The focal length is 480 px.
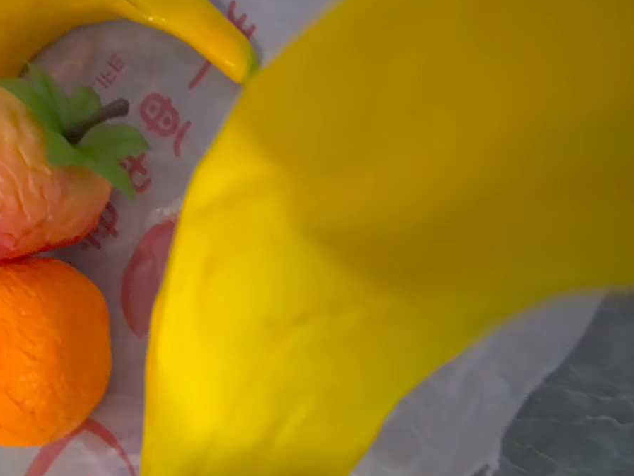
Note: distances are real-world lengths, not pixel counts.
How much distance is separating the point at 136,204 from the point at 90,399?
64 millimetres

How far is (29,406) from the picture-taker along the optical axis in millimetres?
125

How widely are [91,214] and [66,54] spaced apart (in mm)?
61

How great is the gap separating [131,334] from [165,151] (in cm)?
6.2

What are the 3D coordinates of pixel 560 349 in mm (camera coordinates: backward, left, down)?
(-157, -68, 31)

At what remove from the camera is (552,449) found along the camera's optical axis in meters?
0.157

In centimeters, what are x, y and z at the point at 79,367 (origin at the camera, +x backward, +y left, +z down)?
(-13.3, 7.3, 3.7)

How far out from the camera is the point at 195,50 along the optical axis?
0.520 feet

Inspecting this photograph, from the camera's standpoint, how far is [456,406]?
15.7 cm

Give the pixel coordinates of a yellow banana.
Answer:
[483,117]

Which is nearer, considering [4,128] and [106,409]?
[4,128]

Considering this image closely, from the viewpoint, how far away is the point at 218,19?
0.152m

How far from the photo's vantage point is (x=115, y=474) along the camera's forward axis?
147 millimetres

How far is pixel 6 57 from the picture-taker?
0.145 m

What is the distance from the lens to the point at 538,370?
0.516 feet

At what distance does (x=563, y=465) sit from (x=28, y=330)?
6.42 inches
